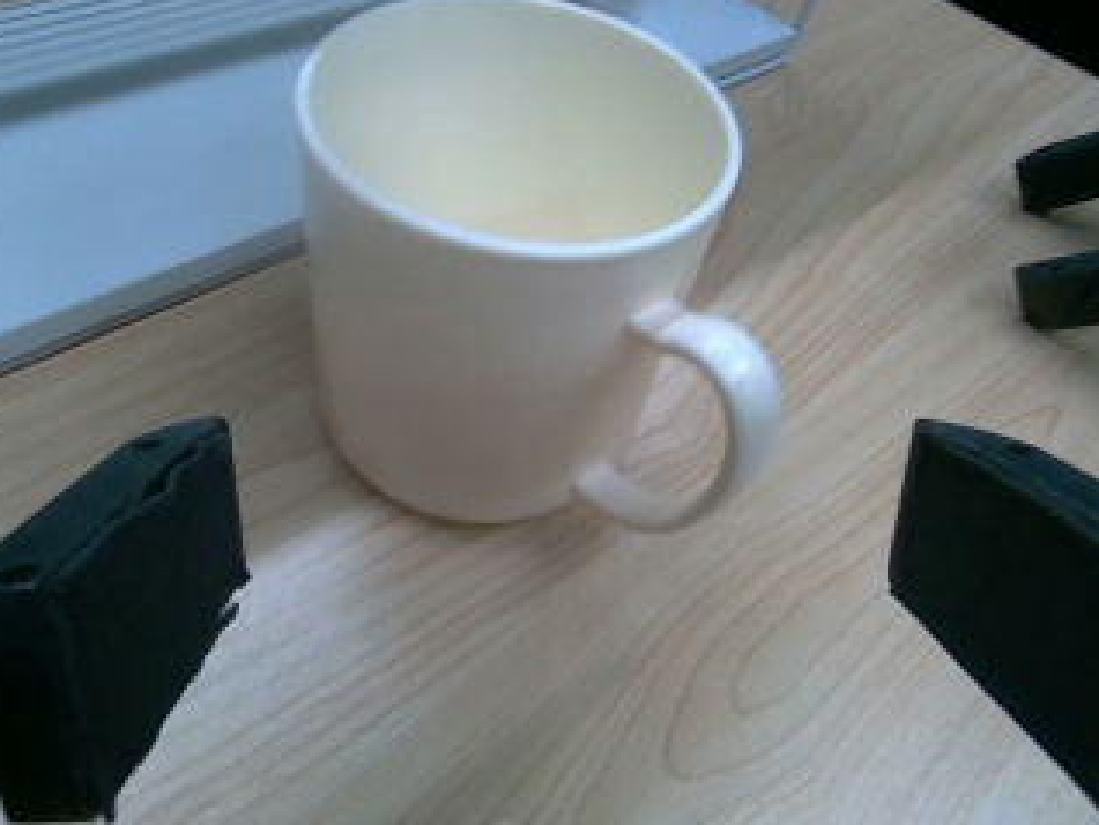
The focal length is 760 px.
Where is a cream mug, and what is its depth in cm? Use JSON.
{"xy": [521, 154], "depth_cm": 18.2}
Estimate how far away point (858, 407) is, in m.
0.223
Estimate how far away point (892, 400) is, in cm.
22.7
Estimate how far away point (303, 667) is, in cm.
16.3
